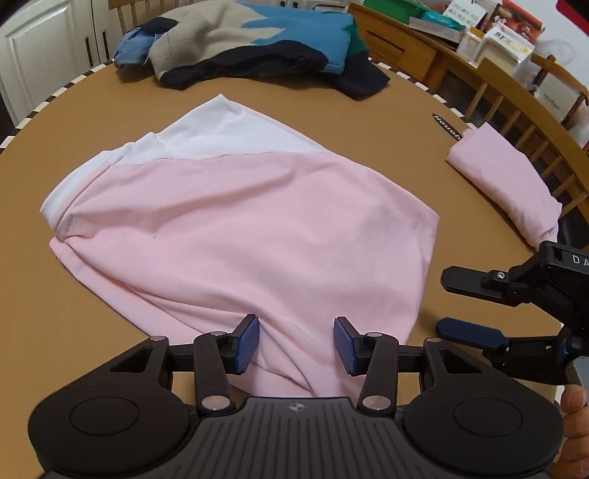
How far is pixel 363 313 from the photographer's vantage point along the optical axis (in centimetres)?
18.3

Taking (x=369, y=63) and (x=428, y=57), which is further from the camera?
(x=428, y=57)

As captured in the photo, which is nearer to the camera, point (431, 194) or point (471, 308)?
point (471, 308)

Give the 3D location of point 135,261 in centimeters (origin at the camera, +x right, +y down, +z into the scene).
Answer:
(-11.6, 0.4, 17.5)

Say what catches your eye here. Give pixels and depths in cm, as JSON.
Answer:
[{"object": "brown table", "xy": [73, 331], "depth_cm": 14.5}, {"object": "folded pink garment", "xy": [504, 184], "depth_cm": 28.5}]

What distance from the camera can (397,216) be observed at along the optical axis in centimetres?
21.8

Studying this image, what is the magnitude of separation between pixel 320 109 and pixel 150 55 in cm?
26.2

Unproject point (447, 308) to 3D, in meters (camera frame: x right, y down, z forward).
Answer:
(0.131, 0.046, 0.211)

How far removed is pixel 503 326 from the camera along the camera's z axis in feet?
0.70

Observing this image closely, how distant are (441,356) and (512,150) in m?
0.43

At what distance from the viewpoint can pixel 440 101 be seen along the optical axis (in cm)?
42.9

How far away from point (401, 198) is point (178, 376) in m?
0.22

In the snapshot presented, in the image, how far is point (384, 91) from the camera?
0.39m

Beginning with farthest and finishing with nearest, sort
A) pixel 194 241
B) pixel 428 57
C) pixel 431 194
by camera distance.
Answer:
pixel 428 57
pixel 431 194
pixel 194 241

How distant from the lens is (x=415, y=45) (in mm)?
626

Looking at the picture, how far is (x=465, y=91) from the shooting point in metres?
0.61

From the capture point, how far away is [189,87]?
303 mm

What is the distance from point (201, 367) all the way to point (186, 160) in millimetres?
198
